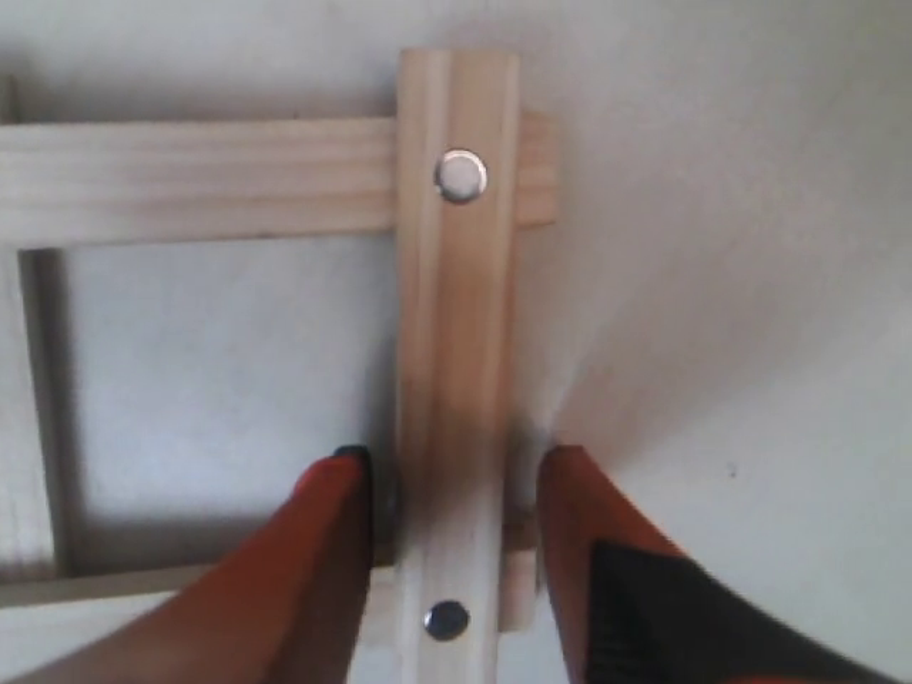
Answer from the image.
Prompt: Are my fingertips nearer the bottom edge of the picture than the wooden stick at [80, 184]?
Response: yes

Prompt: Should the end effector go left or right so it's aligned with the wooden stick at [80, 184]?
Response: left

